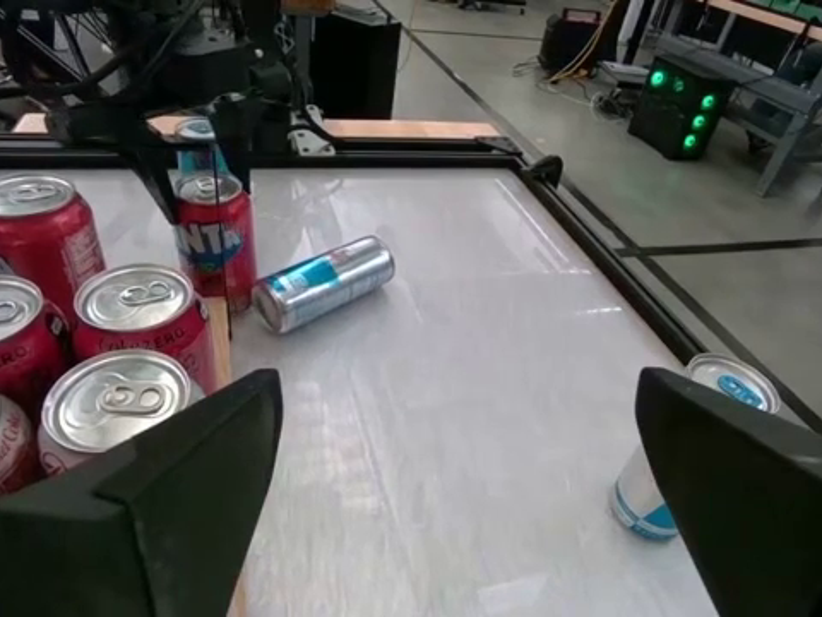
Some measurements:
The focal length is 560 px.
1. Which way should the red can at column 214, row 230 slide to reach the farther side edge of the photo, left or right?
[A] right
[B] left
[A]
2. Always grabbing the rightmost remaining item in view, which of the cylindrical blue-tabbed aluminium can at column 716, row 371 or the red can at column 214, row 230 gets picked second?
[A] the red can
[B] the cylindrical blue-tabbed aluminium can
[A]
